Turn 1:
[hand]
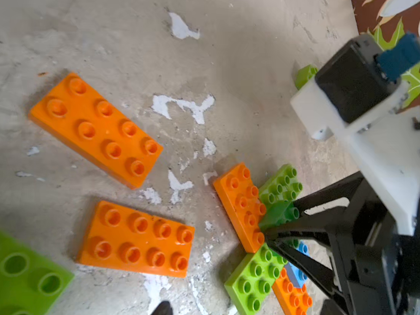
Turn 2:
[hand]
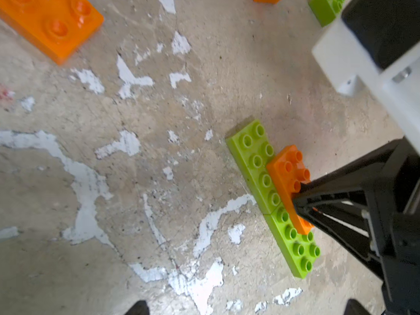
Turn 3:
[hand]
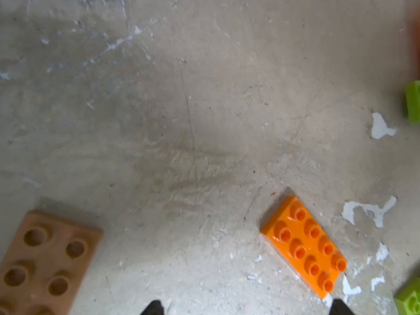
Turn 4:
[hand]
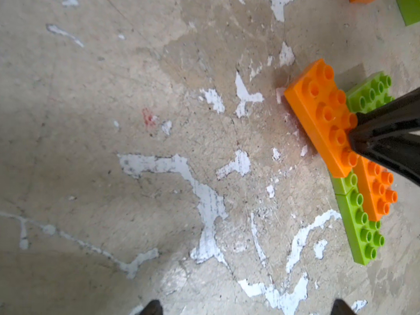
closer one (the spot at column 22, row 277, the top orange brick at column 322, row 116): The spot at column 22, row 277.
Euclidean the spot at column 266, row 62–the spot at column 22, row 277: 5.7 inches.
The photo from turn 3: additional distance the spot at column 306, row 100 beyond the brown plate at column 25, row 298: 2.2 inches.
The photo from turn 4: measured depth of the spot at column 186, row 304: 4.9 inches.
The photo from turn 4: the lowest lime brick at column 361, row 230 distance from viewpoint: 7.0 inches.
